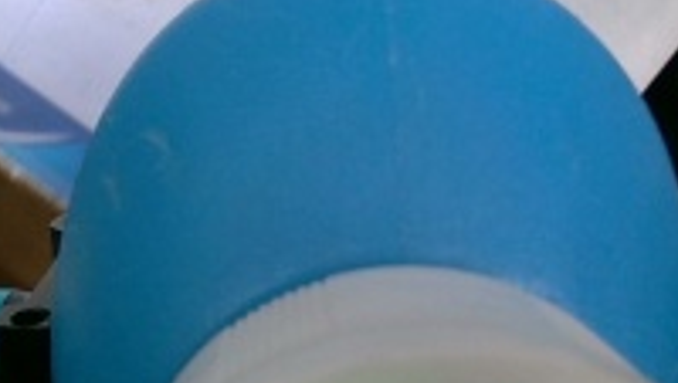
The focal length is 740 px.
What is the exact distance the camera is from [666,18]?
1.420 feet

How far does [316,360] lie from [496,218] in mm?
31

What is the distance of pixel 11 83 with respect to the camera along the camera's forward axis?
0.350m

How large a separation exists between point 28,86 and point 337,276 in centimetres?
34.5

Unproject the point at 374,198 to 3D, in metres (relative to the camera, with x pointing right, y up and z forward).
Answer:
(0.004, -0.001, 0.085)

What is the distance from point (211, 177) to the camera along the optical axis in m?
0.087

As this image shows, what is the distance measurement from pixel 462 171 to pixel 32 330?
0.061m

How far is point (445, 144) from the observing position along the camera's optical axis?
88 mm

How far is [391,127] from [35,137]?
239 mm

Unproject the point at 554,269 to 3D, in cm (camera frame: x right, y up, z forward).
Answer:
(2.4, -0.9, 8.6)

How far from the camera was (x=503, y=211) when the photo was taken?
0.284 ft

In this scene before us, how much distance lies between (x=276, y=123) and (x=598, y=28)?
37.9 cm

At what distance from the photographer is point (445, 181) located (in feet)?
0.284

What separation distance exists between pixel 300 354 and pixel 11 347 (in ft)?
0.162

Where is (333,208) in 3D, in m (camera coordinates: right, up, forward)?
(-0.001, -0.002, 0.084)

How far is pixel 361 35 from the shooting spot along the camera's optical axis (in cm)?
9.4

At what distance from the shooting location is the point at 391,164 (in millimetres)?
86

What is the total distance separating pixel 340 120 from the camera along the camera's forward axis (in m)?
0.088
